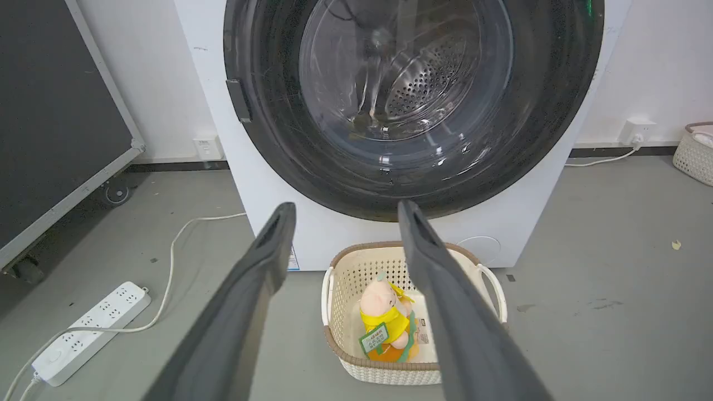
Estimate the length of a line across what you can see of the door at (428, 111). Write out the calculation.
Physical size ≈ 47.9 cm
Edges: (236, 111), (577, 111)
Size in the image = 577 - 236 = 341 px
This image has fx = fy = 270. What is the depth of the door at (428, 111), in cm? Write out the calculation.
Distance = focal length · physical size / size in the image = 270 · 47.9 / 341 = 37.9 cm
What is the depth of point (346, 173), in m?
0.467
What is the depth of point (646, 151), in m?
1.020
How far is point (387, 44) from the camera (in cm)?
39.9
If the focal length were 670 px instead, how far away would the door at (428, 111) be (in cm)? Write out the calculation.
Distance = focal length · physical size / size in the image = 670 · 47.9 / 341 = 94.1 cm
